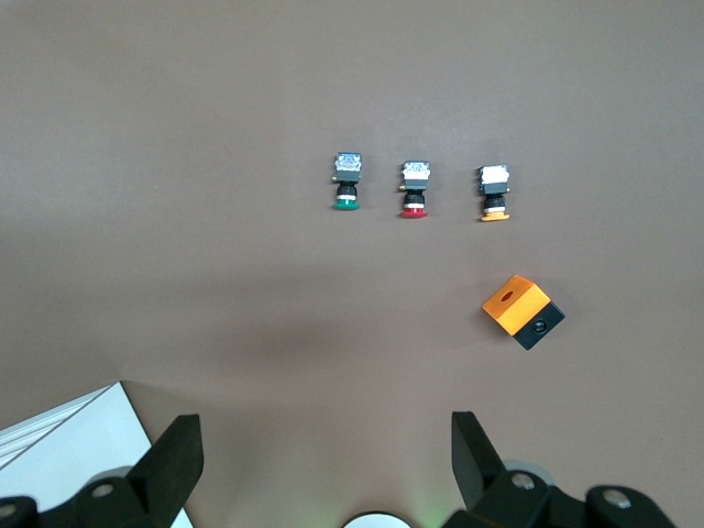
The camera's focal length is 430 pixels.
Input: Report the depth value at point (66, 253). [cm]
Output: 65.6 cm
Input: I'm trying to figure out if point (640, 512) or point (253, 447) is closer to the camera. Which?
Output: point (640, 512)
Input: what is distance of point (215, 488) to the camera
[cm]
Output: 71.6 cm
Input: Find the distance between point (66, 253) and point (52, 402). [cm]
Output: 25.2 cm
